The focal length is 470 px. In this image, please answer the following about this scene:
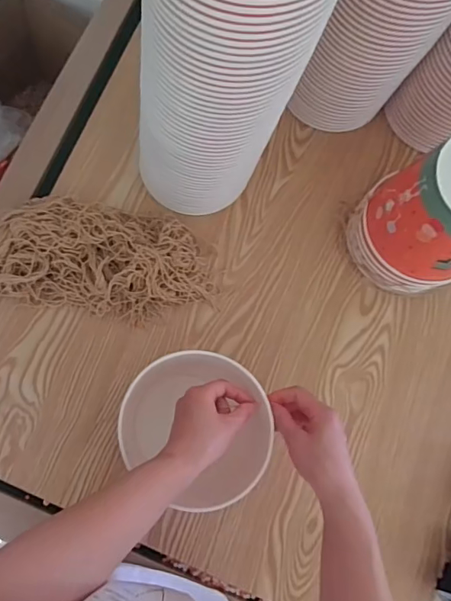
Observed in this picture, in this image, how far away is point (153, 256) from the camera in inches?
23.16

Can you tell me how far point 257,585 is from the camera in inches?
23.65

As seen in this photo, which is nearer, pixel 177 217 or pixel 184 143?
pixel 184 143

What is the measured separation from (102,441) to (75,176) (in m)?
0.381

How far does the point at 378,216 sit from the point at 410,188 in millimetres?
68

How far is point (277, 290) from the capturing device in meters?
0.684

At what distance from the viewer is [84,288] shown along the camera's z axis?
1.972ft

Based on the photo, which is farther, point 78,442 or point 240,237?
point 240,237

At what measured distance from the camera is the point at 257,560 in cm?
60.3

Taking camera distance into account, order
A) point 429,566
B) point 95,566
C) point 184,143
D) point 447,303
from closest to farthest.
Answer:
1. point 95,566
2. point 184,143
3. point 429,566
4. point 447,303

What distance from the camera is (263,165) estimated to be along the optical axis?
72.5 centimetres

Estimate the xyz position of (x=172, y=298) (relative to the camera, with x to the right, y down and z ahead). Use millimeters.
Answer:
(-73, -3, 626)

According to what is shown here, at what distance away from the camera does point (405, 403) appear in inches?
27.10

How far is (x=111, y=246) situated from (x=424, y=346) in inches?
18.05

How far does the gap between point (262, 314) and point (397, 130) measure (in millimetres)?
364

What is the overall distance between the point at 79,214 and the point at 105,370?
21.3cm

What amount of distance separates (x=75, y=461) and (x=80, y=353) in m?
0.141

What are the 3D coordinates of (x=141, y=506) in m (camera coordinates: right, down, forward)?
(-0.077, 0.186, 0.413)

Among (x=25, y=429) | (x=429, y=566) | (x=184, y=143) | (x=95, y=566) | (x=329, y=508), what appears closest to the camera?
(x=95, y=566)

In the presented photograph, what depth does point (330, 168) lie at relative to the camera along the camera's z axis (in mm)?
747

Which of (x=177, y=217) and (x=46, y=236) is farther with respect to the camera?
(x=177, y=217)

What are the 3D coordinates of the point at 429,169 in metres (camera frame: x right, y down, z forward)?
(0.219, -0.144, 0.560)

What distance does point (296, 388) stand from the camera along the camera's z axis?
0.524m
